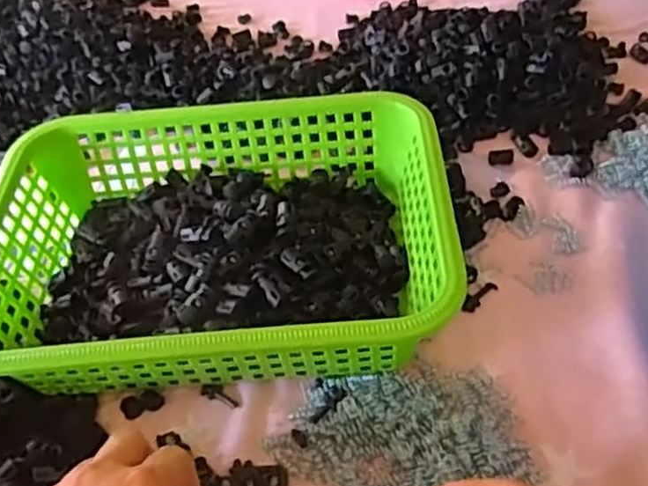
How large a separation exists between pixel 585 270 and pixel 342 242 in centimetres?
17.0

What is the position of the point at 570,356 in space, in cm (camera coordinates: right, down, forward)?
(15.5, 7.1, 43.6)

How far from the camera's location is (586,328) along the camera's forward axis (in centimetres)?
44.7

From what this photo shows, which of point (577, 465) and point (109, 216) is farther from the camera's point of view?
point (109, 216)

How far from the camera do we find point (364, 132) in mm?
522

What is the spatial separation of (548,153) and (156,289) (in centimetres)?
32.9

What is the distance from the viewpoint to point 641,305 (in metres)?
0.446

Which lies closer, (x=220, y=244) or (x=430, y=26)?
(x=220, y=244)

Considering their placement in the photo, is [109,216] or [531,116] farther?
[531,116]

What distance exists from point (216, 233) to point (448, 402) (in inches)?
7.23

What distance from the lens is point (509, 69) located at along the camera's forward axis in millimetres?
600

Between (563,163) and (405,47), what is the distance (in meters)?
0.177

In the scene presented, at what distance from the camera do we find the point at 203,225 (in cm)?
47.3

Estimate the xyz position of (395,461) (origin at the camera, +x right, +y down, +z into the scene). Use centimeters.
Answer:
(4.1, 12.3, 38.9)

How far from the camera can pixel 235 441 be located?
1.357 ft

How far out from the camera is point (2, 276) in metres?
0.449

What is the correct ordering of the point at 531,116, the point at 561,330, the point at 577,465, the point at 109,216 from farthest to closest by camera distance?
the point at 531,116, the point at 109,216, the point at 561,330, the point at 577,465

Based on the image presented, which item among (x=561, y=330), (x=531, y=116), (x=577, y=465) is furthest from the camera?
(x=531, y=116)

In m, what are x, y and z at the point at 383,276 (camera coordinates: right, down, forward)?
(0.040, 0.022, 0.467)

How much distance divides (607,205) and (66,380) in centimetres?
39.6

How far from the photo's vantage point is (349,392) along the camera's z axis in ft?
1.358

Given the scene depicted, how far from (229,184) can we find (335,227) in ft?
0.270

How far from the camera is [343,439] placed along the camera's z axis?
401mm
